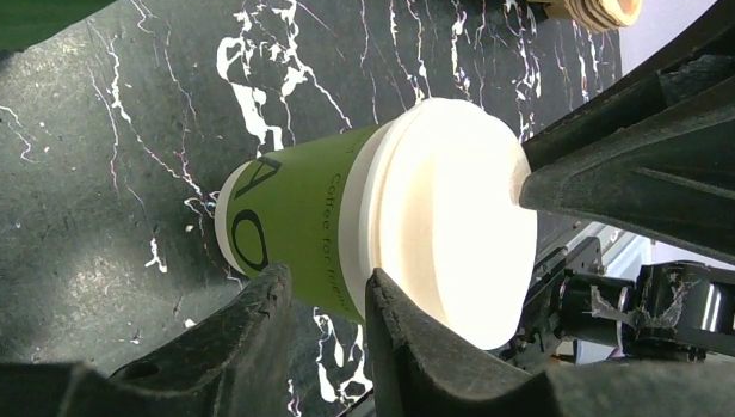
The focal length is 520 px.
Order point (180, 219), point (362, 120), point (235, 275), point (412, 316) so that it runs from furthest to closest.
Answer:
point (362, 120) > point (235, 275) > point (180, 219) > point (412, 316)

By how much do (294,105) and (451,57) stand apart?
15.2cm

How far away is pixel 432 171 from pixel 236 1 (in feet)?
0.474

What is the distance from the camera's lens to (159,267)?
0.216m

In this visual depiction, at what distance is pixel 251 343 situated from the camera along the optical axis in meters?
0.088

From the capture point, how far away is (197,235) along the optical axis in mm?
230

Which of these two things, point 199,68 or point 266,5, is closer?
point 199,68

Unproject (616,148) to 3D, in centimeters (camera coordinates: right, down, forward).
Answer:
(7.7, -1.9, 16.6)

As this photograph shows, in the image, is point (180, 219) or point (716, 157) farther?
point (180, 219)

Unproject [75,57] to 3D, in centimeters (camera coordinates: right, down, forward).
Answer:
(-11.2, -5.8, 19.0)

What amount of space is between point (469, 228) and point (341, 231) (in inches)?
1.68

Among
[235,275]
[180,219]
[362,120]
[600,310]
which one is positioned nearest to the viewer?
[180,219]

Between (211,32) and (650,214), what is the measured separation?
0.194m

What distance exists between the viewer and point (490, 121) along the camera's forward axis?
0.183 metres

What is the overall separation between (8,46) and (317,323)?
19.3 cm

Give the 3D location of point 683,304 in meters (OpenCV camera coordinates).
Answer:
(0.244, 0.074, 0.412)

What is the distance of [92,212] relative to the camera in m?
0.196

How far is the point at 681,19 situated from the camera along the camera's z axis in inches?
23.79

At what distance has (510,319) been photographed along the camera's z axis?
18.4 centimetres

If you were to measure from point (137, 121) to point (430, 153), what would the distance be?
0.411ft

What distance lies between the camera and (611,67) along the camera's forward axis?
0.606 meters

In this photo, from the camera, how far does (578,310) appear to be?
48.1cm

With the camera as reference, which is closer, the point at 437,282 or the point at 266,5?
the point at 437,282
